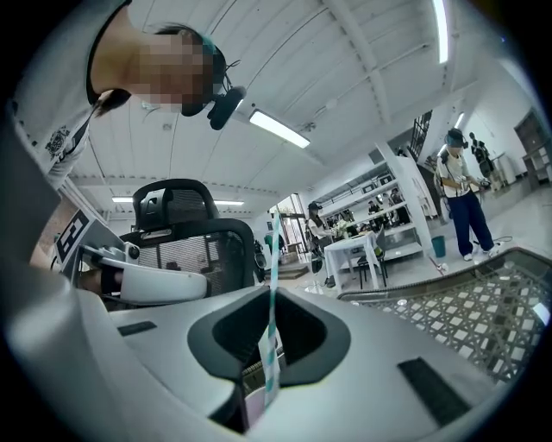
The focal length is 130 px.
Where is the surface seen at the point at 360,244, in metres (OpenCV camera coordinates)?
(0.926, 0.263, 1.260)

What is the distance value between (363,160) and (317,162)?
316.0 cm

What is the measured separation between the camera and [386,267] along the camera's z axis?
5.399ft

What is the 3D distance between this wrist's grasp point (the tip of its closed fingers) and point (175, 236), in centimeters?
28.7

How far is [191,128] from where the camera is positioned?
1407 mm

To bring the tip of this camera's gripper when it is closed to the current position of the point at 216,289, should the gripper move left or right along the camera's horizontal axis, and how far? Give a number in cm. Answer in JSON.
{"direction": "left", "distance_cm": 16.2}

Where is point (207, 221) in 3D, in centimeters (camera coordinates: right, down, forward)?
(-17.4, 0.2, 30.9)

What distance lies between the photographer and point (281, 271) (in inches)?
135.69

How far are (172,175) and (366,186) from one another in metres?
3.67

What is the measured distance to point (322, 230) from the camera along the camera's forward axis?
1950mm

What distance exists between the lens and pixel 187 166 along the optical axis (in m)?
2.04

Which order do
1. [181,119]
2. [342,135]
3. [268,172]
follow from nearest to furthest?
[181,119] → [342,135] → [268,172]

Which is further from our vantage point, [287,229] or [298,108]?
[287,229]

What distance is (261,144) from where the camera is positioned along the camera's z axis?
212.6 centimetres

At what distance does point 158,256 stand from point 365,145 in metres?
3.50

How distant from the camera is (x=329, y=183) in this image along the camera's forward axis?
4820mm

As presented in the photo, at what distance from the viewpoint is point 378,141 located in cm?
197.1

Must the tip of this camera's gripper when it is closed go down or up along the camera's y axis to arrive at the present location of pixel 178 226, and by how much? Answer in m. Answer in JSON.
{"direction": "up", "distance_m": 0.038}

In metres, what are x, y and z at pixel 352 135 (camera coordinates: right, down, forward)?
(1.660, -1.840, 2.296)

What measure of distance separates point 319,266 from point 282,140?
2.18 m

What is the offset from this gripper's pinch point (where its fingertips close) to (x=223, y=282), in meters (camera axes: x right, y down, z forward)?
(-0.142, 0.125, 0.231)

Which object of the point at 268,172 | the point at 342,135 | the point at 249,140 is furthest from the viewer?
the point at 268,172

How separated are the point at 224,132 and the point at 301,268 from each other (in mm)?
3327

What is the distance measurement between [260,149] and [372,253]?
7.767 ft

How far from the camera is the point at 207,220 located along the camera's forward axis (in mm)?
309

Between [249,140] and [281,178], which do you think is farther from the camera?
[281,178]

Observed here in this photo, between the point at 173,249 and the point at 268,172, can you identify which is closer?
the point at 173,249
